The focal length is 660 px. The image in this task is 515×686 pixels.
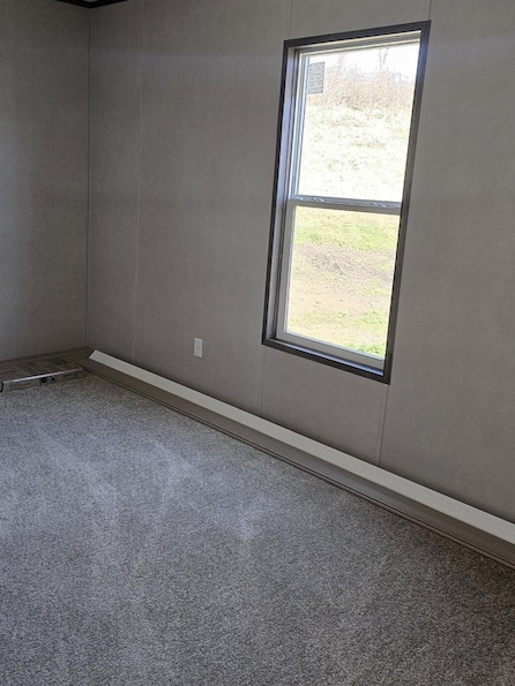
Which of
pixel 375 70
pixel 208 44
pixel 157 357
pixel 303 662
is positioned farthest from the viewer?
pixel 157 357

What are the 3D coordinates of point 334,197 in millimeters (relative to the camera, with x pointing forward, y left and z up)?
(3425, -398, 758)

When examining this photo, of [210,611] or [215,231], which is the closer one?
[210,611]

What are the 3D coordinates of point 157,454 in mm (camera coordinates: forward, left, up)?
(3466, 518, -575)

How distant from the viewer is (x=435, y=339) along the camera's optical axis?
3039 mm

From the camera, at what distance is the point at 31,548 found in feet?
8.53

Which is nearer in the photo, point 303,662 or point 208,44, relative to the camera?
point 303,662

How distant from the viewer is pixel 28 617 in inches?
87.6

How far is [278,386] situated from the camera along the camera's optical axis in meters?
3.77

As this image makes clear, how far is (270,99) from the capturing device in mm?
3545

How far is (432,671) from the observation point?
6.98 feet

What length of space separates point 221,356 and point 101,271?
140 cm

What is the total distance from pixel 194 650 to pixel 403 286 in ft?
5.90

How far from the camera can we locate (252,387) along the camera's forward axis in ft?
12.8

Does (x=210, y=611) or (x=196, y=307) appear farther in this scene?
(x=196, y=307)

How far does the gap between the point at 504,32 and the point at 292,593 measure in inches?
91.6

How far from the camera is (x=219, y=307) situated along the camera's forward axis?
4032 mm

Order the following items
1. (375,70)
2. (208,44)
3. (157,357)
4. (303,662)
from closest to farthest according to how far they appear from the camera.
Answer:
(303,662) → (375,70) → (208,44) → (157,357)

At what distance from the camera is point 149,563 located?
2563mm

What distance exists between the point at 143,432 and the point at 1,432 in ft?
2.51

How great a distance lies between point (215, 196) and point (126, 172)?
3.10 ft

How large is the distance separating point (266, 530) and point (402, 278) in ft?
4.24

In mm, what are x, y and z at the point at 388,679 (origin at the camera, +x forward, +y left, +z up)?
(2081, -391, -1006)
